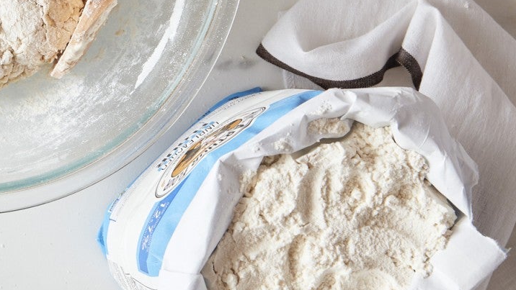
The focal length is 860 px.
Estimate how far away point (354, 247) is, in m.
0.40
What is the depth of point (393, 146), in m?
0.41
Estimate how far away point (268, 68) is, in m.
0.52
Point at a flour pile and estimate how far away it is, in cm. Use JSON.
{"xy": [326, 242], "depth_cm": 39.3}
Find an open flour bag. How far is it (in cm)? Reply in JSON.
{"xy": [207, 209], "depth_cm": 38.4}
